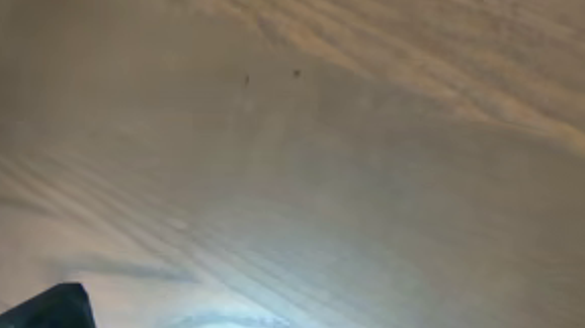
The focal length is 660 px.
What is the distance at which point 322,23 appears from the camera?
49.5cm

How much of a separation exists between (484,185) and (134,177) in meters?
0.258

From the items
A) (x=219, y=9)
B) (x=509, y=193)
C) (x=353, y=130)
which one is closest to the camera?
(x=509, y=193)

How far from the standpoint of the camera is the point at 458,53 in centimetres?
46.3

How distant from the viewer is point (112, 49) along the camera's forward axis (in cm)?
54.0

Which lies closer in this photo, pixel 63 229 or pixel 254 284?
pixel 254 284

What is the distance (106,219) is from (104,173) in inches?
1.36

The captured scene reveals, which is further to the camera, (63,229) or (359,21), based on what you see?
(63,229)

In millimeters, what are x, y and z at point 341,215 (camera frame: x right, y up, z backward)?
(36, -36, -471)

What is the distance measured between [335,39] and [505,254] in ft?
0.652

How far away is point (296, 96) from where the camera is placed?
49.3 cm

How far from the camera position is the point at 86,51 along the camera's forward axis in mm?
545

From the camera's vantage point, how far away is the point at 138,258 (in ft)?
1.671

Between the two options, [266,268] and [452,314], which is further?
[266,268]

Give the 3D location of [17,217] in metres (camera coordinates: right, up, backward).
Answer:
(-0.201, -0.037, -0.540)

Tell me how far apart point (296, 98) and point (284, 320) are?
15.7cm

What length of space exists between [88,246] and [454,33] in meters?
0.310

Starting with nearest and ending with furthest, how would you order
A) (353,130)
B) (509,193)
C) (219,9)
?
(509,193), (353,130), (219,9)

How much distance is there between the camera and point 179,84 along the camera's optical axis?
520 mm

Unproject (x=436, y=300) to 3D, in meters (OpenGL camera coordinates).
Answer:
(0.098, -0.092, -0.445)

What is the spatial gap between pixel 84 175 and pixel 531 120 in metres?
0.334

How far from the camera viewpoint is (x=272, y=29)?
1.657 feet

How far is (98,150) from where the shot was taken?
530mm
